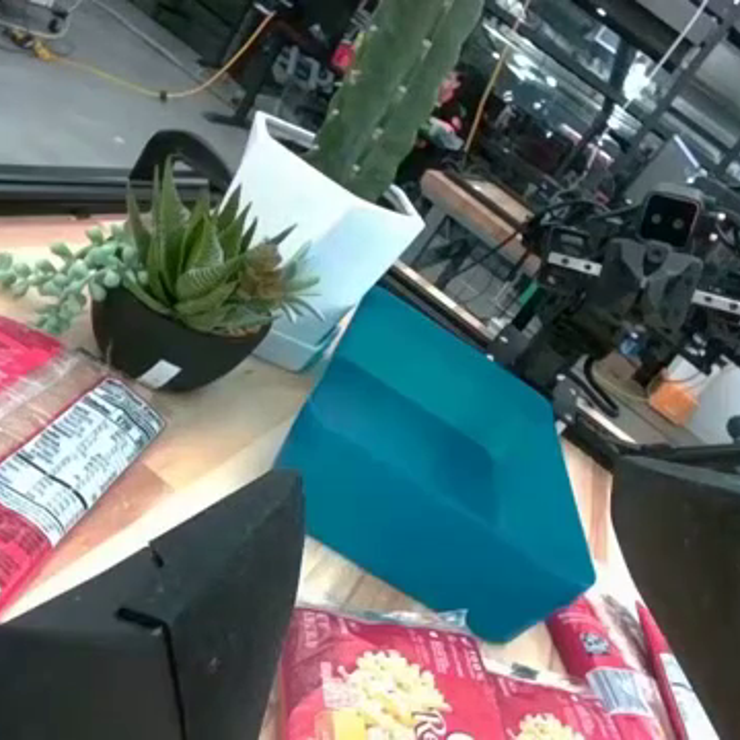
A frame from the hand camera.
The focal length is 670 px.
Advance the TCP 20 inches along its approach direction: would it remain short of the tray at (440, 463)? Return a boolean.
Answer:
false
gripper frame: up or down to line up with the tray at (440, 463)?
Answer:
down
